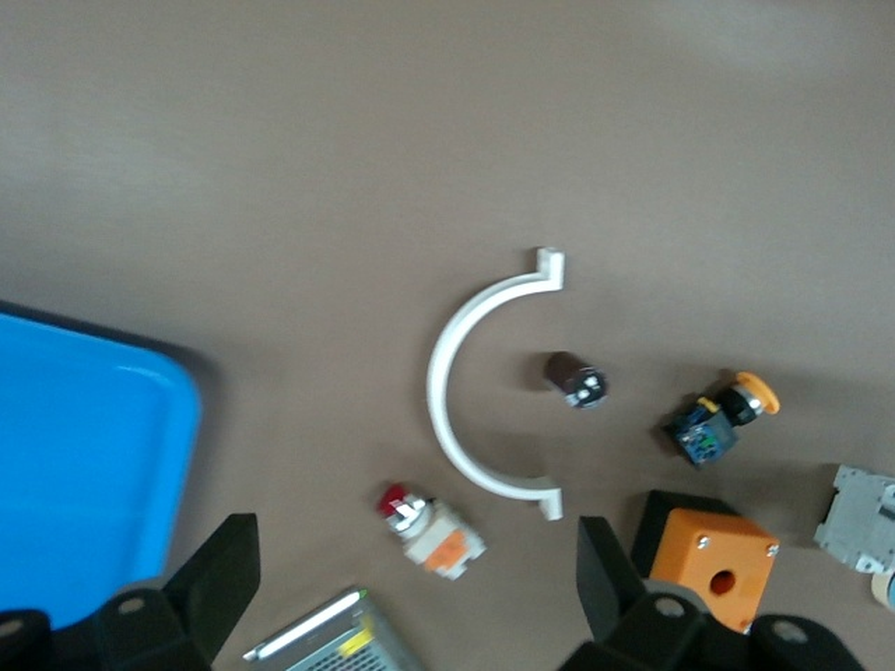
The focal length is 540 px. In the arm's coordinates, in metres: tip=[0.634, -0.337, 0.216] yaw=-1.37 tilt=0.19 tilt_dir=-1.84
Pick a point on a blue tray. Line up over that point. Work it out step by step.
Blue tray: pixel (98, 413)
Going straight down, the gripper lands at: (383, 376)
Gap right in the image ≈ -0.188 m
Gap up in the image ≈ -0.013 m
Image right, in the arm's axes = (cos(yaw), sin(yaw)) = (cos(-1.37), sin(-1.37)) = (0.199, -0.980)
Image up, in the arm's axes = (-sin(yaw), cos(yaw)) = (0.980, 0.199)
Move = gap right · image right + gap up · image up = -0.188 · (0.199, -0.980) + (-0.013) · (0.980, 0.199) = (-0.050, 0.182) m
Target = tip + move = (0.634, -0.337) + (-0.050, 0.182) = (0.584, -0.155) m
Distance to move = √((-0.050)² + 0.182²) = 0.189 m
Already lined up (within 0.02 m)? 0.189 ≥ 0.02, so no
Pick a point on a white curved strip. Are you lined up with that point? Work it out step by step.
White curved strip: pixel (541, 489)
Going straight down, the gripper lands at: (383, 376)
Gap right in the image ≈ 0.111 m
Gap up in the image ≈ -0.088 m
Image right, in the arm's axes = (cos(yaw), sin(yaw)) = (cos(-1.37), sin(-1.37)) = (0.199, -0.980)
Image up, in the arm's axes = (-sin(yaw), cos(yaw)) = (0.980, 0.199)
Move = gap right · image right + gap up · image up = 0.111 · (0.199, -0.980) + (-0.088) · (0.980, 0.199) = (-0.064, -0.126) m
Target = tip + move = (0.634, -0.337) + (-0.064, -0.126) = (0.570, -0.463) m
Distance to move = √((-0.064)² + (-0.126)²) = 0.141 m
Lined up (within 0.02 m)? 0.141 ≥ 0.02, so no
